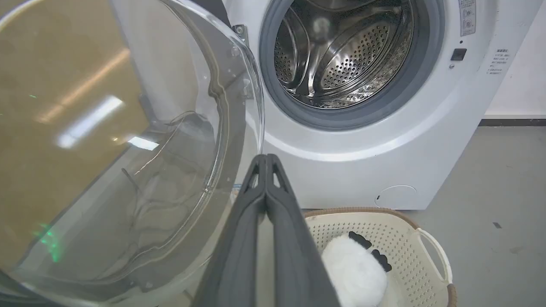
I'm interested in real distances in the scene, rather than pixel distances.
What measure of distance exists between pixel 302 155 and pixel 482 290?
1.831ft

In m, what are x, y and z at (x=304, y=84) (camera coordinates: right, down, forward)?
(0.123, -0.273, 0.821)

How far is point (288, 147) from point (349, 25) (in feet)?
1.603

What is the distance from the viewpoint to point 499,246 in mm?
567

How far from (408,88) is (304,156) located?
27.5cm

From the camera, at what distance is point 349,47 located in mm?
720

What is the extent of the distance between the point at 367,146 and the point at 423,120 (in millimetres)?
133

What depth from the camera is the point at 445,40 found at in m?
0.368

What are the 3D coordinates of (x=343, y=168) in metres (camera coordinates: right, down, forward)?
(0.187, 0.042, 0.558)

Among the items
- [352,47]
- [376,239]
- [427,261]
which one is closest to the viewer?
[427,261]

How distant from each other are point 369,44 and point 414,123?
1.173ft

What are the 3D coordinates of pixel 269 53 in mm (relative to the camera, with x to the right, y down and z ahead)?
(-8, -195, 404)

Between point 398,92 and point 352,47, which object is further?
point 352,47

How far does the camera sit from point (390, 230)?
52.6 cm

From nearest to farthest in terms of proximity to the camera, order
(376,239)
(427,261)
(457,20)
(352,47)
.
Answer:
(457,20) → (427,261) → (376,239) → (352,47)

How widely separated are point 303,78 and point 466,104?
515 mm

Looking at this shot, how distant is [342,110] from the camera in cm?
51.0

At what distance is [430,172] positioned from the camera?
21.61 inches

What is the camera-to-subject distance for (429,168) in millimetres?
538

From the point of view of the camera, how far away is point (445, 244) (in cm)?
58.8

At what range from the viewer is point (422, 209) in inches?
25.51

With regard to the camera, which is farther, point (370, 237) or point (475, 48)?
point (370, 237)

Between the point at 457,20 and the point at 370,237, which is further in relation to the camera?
the point at 370,237
